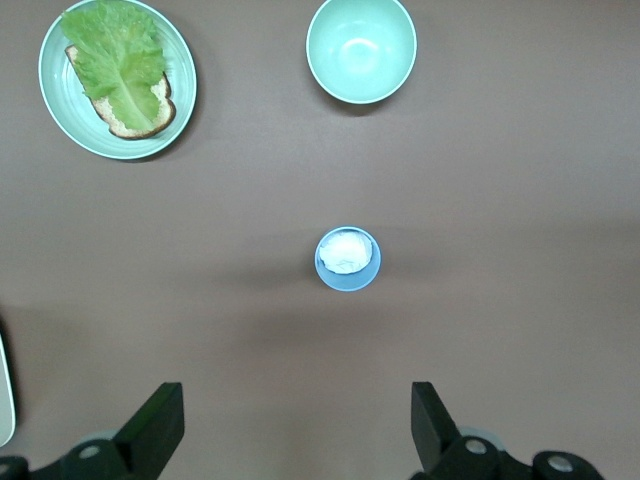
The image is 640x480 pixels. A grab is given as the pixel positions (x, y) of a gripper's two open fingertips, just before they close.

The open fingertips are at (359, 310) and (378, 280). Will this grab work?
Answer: No

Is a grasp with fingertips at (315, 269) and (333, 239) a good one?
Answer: No

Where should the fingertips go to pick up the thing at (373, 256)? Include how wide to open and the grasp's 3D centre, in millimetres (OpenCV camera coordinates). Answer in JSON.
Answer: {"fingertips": [[317, 238], [381, 239]], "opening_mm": 88, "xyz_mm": [36, -7, 538]}

